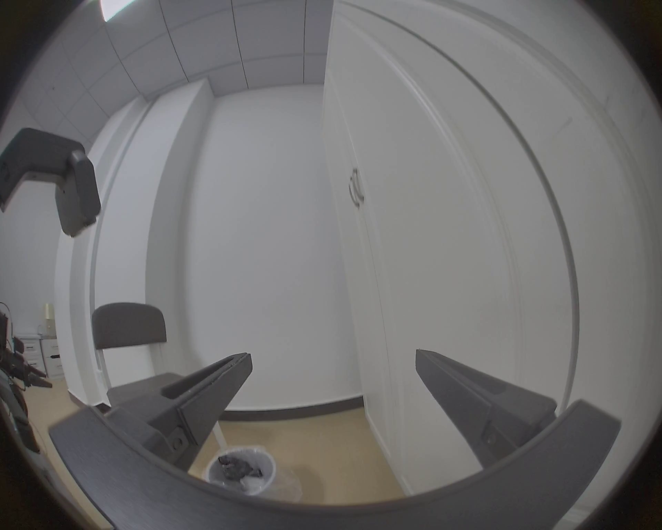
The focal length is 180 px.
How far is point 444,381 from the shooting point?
2.45 inches

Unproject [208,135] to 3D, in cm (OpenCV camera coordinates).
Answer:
(-107.4, -113.6, 114.1)

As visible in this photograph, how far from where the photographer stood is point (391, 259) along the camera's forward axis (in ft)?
1.196

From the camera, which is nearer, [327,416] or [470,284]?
[470,284]

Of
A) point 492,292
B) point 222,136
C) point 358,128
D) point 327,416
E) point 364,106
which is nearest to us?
point 492,292

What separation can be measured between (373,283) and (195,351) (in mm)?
1144

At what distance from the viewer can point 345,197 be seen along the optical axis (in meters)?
0.659

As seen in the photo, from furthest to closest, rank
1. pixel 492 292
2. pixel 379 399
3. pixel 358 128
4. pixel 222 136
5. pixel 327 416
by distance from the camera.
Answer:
pixel 222 136 > pixel 327 416 > pixel 379 399 > pixel 358 128 > pixel 492 292

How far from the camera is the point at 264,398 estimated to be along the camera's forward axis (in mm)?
878

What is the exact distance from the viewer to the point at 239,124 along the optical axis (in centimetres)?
118.7

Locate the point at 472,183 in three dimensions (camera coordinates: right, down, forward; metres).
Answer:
(0.146, -0.084, 0.144)

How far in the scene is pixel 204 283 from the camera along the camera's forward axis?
0.954 meters

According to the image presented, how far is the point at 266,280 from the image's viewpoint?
100.1cm

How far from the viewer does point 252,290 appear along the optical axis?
98.3 cm

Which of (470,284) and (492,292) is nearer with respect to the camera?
(492,292)

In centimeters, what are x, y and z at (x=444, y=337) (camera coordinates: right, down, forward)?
(16.3, 10.3, 21.9)

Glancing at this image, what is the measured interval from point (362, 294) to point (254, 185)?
102.7cm

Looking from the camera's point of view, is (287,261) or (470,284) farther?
(287,261)

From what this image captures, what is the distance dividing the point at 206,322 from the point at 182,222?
2.317 ft

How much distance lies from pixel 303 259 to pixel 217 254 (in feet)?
1.799

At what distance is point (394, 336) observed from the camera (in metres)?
0.382

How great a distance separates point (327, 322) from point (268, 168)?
43.27 inches

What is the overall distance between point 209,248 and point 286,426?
118.0cm
